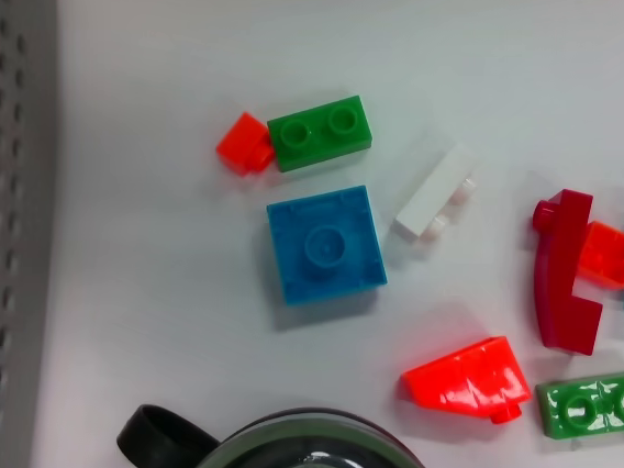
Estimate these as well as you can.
Operator: How far is the blue block at (324, 243) located from pixel (441, 268)?
Robot: approx 3.9cm
Operator: Pixel (90, 185): more than 10cm from the lens or not?
Robot: yes
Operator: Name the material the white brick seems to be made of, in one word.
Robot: Plastic
Operator: How far does pixel (441, 268) lie from the point of view of this shot?
Robot: 21.7cm or so.
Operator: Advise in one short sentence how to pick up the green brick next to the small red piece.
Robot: Grip it by its long sides without knocking the red piece touching its end.
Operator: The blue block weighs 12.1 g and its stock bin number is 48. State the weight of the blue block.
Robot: 12.1 g
Operator: How far is the blue block at (324, 243) from where the picture was taken?
Robot: 21.0cm or so.
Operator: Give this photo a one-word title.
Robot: Bricks
